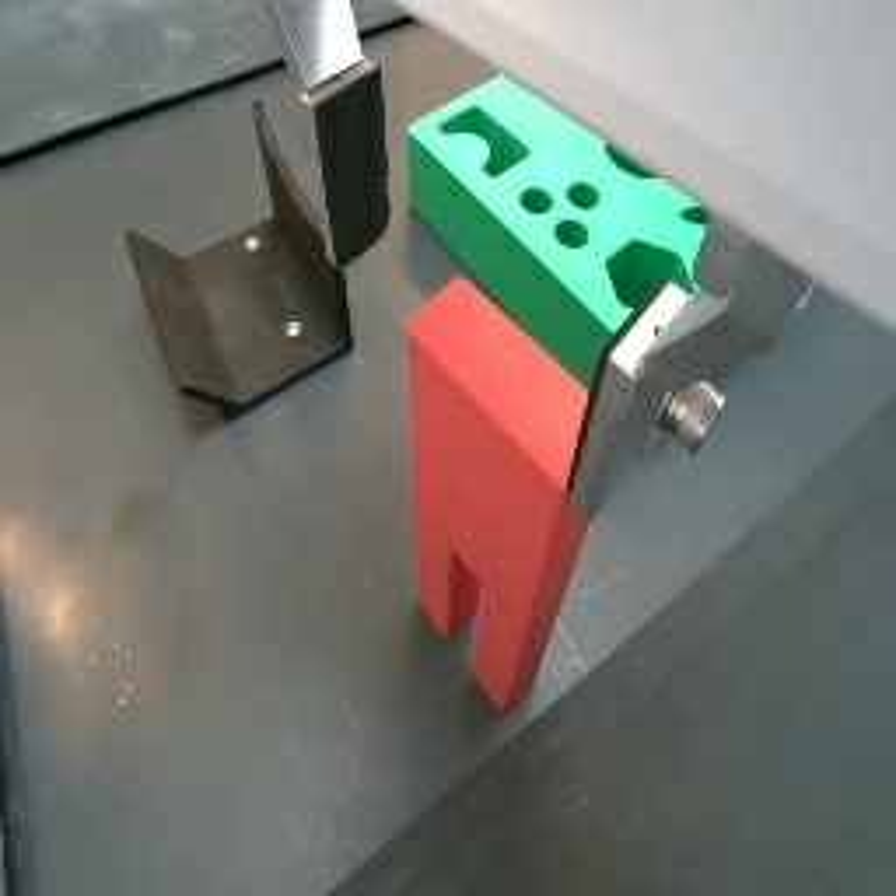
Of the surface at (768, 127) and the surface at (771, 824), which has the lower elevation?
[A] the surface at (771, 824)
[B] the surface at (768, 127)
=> A
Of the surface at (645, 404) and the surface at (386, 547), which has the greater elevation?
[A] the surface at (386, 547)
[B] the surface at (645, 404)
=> B
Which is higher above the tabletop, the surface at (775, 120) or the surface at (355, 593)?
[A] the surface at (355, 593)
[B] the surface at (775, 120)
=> B
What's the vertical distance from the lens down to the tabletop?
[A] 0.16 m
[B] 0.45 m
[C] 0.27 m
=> C
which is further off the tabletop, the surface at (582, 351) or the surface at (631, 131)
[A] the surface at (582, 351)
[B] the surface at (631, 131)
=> B
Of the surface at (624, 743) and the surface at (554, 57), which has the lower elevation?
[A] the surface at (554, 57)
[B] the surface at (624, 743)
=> B
